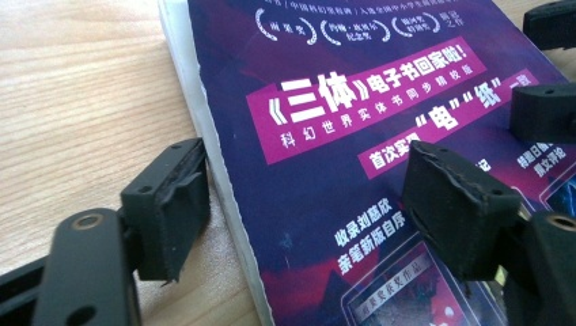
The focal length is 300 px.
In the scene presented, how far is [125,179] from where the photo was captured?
10.3 cm

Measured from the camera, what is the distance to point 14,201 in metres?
0.095

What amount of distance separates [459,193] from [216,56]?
3.12 inches

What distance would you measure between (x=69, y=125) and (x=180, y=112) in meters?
0.039

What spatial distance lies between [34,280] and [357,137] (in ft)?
0.327

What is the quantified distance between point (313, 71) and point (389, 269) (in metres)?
0.077

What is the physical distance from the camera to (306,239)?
0.287ft

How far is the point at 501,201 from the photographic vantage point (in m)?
0.064

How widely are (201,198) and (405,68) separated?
0.108 metres

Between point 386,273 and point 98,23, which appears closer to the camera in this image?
point 386,273

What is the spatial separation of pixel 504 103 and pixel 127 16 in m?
0.180

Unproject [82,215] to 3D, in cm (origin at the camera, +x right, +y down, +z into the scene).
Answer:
(-4.7, 1.2, 6.7)

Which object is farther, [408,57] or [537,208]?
[408,57]

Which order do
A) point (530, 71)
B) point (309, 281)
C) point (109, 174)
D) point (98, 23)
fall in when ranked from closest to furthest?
point (309, 281)
point (109, 174)
point (98, 23)
point (530, 71)

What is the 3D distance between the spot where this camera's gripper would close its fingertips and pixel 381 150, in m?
0.031

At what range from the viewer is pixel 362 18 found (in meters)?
0.144

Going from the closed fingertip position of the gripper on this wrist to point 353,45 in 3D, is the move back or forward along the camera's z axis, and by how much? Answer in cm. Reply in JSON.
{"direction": "forward", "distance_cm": 2.6}

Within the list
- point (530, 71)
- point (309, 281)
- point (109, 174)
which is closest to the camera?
point (309, 281)

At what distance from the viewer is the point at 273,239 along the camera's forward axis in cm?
8.2

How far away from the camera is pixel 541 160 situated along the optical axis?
126 mm

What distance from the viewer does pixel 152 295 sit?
0.295 feet

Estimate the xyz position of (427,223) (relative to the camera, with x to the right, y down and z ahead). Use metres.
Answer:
(0.042, 0.018, 0.089)

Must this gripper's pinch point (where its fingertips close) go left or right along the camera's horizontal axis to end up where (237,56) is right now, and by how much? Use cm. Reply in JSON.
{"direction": "left", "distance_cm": 2.2}

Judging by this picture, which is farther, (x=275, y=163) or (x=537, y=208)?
(x=537, y=208)

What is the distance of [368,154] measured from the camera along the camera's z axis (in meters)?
0.110

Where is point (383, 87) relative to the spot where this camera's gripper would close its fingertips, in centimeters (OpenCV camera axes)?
(3.7, -2.8, 2.0)

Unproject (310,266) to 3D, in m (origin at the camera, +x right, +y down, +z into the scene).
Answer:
(0.006, 0.030, 0.085)
